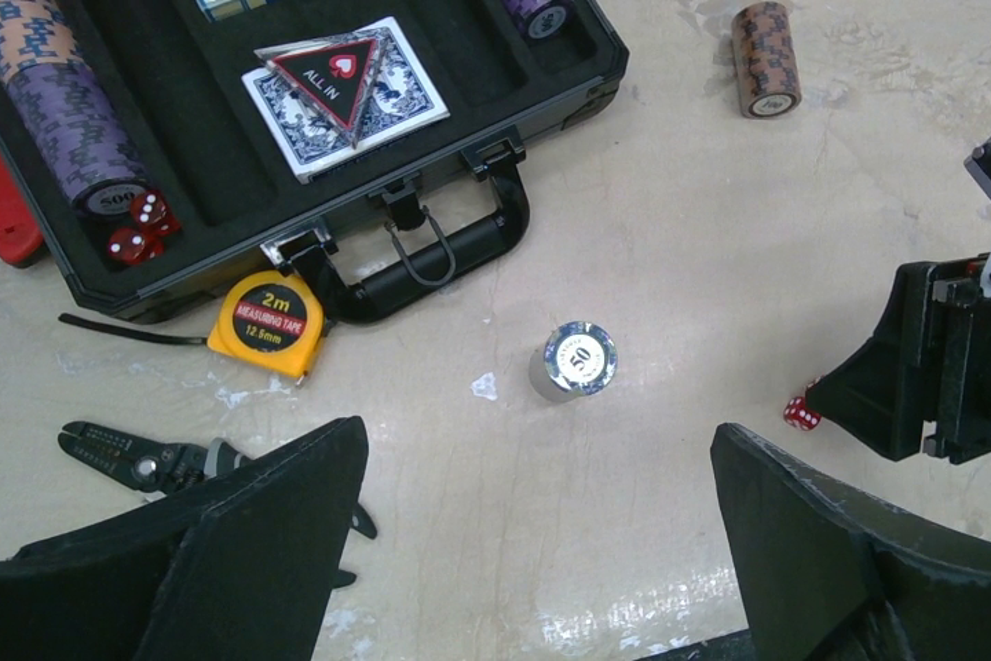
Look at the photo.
Query: How far does the yellow tape measure sit to either side of the jaws?
Result: Left by 6.4 inches
Query: Which one's nearer to the gripper jaws — the case handle at <359, 303> or the red die at <132, 248>?
Result: The case handle
Query: Would a 10 inches advance of the TCP along its approach vector fall short of the yellow tape measure?
Result: No
